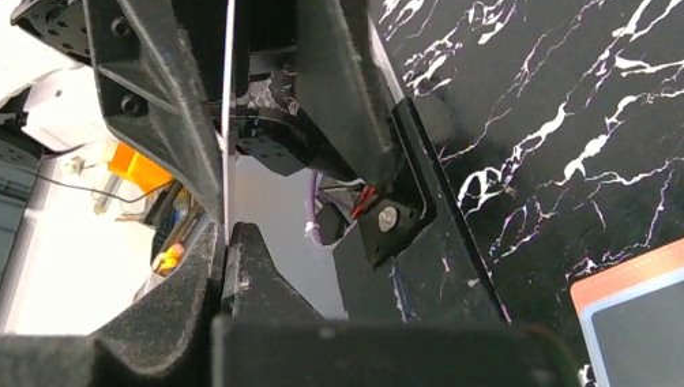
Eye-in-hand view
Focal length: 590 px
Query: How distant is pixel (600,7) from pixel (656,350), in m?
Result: Approx. 0.196 m.
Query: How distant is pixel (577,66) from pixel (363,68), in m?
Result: Approx. 0.211 m.
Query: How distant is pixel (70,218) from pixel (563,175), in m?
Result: Approx. 2.577 m.
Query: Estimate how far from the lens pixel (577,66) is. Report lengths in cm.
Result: Approx. 35.5 cm.
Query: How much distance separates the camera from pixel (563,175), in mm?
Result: Approx. 338 mm.
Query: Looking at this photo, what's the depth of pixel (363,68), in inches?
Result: Approx. 7.5 in.
